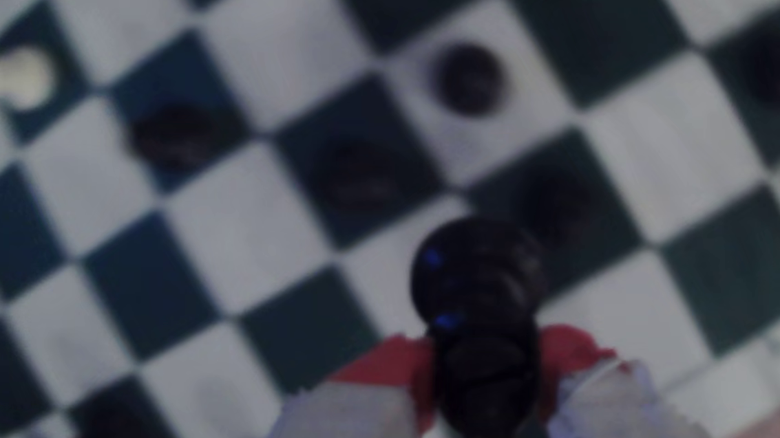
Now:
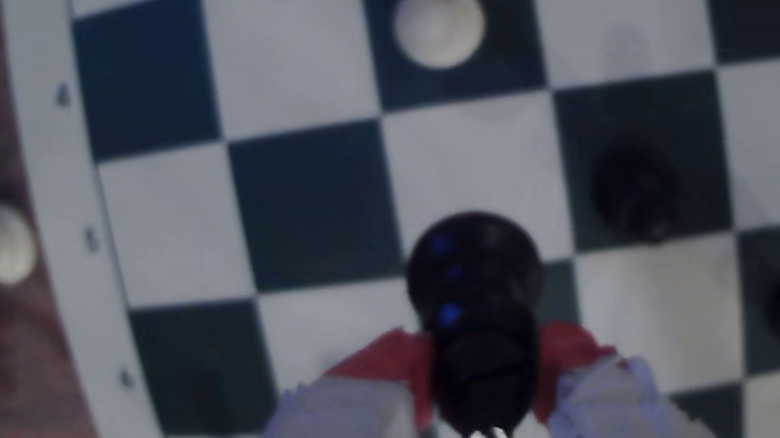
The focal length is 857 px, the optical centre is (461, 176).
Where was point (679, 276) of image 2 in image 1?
[283, 182]
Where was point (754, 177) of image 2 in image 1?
[313, 85]
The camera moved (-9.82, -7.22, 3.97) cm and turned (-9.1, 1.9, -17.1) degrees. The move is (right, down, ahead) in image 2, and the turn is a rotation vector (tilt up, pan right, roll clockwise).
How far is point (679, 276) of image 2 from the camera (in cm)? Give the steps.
Match in image 1: (283, 182)
Lens distortion: too large to triangulate
Depth by eye ≈ 18.5 cm
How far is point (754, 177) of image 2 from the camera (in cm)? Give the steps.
Match in image 1: (313, 85)
Lens distortion: too large to triangulate
Depth by eye ≈ 18.0 cm
